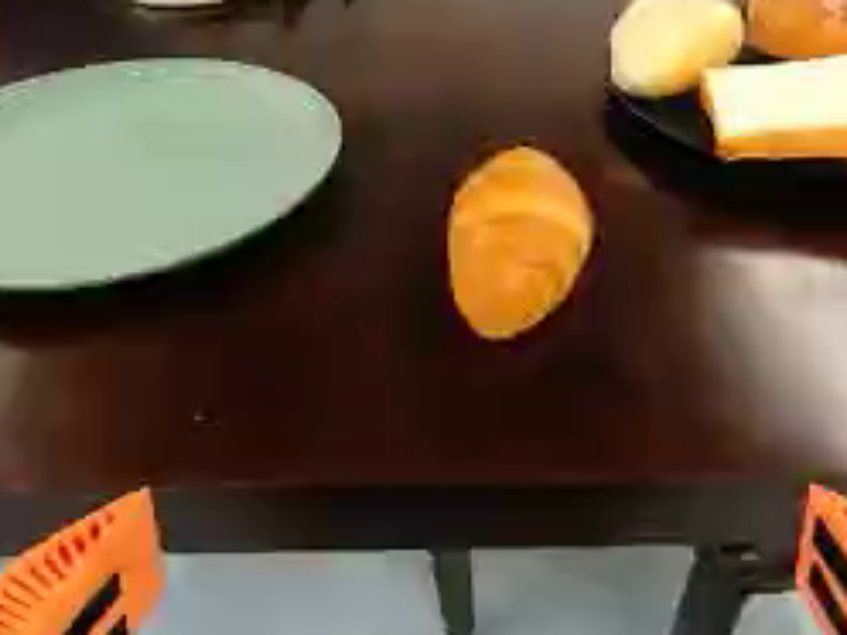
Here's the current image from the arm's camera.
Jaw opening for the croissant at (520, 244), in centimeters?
Approx. 6.5 centimeters.

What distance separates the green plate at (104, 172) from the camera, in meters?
Approx. 0.467 meters.

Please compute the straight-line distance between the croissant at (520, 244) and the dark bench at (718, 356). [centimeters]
Approx. 9.9 centimeters.

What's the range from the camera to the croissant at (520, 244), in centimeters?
Approx. 35.8 centimeters.

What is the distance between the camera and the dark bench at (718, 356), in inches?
Approx. 14.0 inches.

